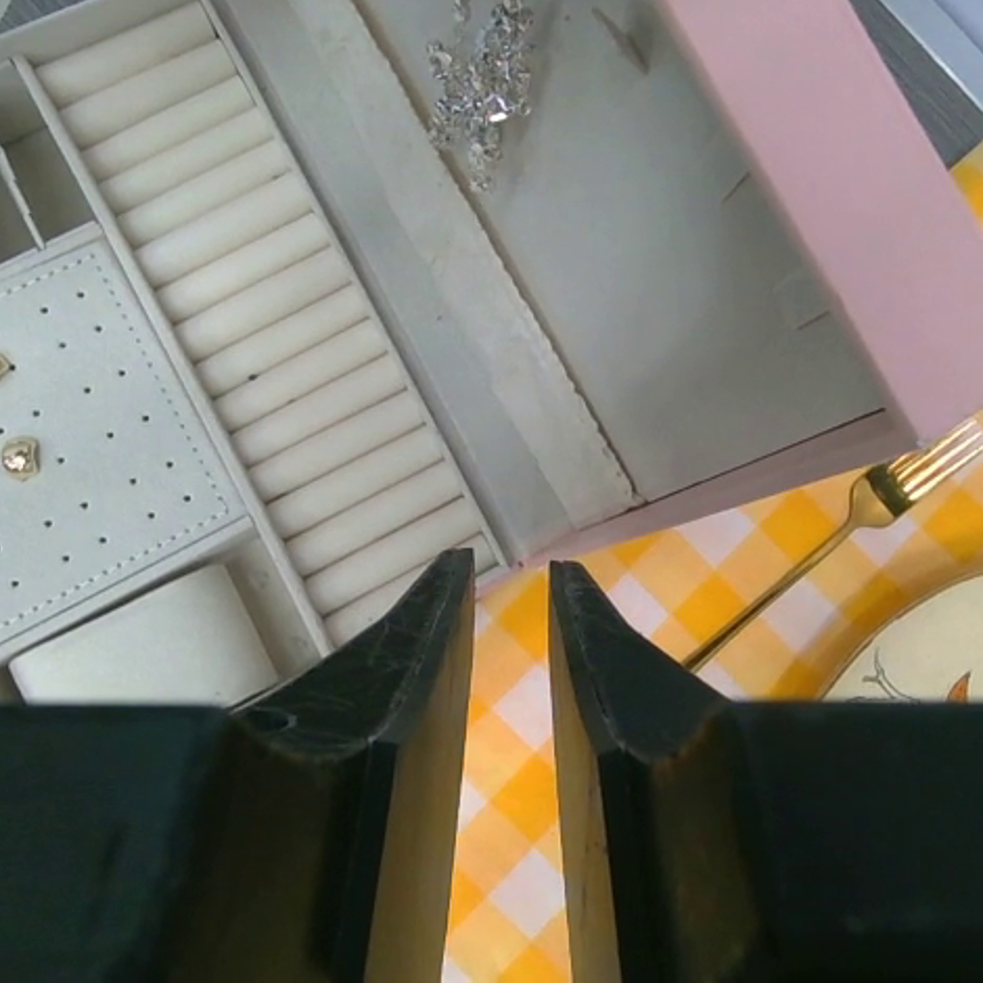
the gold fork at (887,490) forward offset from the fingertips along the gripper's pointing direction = 5.4 inches
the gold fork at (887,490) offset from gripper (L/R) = right by 6.2 inches
